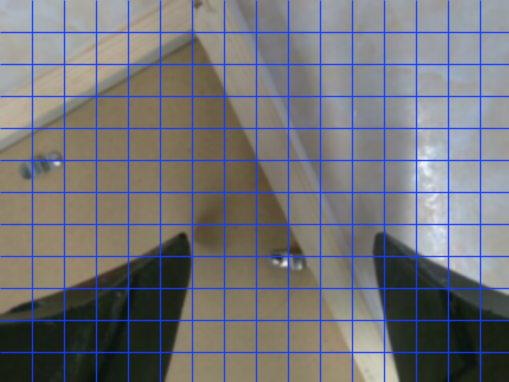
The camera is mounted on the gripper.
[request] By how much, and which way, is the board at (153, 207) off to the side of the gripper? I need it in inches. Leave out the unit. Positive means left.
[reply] 2.4
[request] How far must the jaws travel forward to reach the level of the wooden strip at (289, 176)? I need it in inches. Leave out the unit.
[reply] 0.5
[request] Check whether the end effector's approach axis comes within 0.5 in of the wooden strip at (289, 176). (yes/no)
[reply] No.
